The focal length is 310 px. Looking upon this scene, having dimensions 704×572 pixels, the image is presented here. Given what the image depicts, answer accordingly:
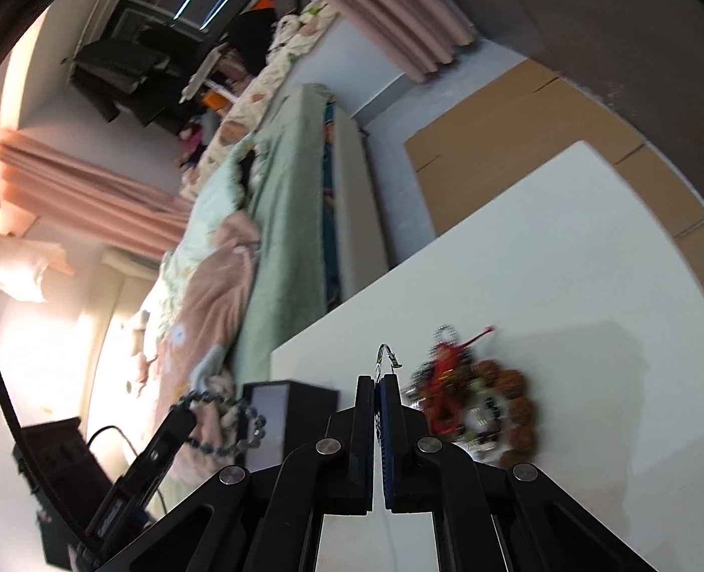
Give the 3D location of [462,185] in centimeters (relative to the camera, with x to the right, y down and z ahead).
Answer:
(32.9, -31.0, 86.3)

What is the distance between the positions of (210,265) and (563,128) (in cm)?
97.1

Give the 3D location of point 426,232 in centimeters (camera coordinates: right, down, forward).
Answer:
(22.4, -16.5, 91.1)

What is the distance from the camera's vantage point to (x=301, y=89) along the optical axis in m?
1.157

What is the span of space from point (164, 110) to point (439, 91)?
1.752m

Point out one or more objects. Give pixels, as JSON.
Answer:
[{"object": "thin silver bangle", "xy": [387, 355]}]

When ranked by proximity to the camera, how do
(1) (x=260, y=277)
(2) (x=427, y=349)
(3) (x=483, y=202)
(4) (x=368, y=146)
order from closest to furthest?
(2) (x=427, y=349), (1) (x=260, y=277), (3) (x=483, y=202), (4) (x=368, y=146)

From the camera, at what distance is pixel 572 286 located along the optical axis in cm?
15.7

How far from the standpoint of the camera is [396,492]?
0.201ft

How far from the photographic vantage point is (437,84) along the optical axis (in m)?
1.202

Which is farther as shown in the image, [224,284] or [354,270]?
[354,270]

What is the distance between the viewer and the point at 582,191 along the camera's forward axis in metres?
0.165

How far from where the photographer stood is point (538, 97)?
72.6 cm

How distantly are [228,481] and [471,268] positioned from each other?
21.3 centimetres

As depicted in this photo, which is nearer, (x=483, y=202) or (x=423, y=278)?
(x=423, y=278)

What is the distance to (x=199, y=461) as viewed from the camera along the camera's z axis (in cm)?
40.0

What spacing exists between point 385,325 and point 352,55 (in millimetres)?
1514

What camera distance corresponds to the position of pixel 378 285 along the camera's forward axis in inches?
11.79
